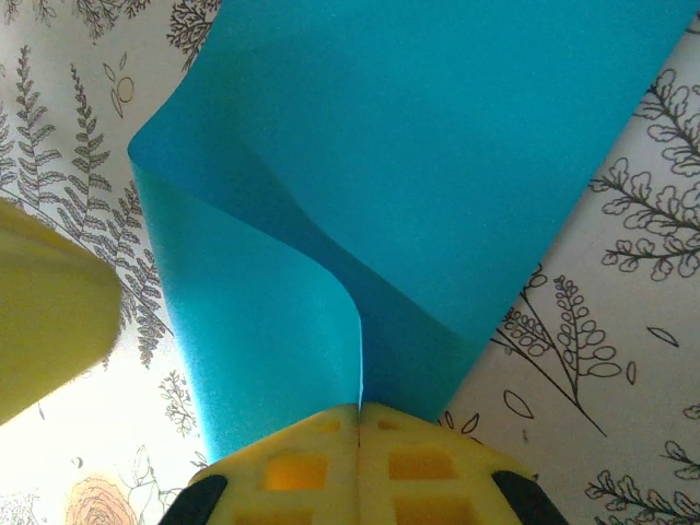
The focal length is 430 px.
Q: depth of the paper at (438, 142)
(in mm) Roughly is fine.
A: Roughly 85 mm.
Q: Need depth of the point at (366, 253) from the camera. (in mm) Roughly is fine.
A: Roughly 91 mm from the viewpoint.
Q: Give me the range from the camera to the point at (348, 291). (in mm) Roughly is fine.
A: About 93 mm.
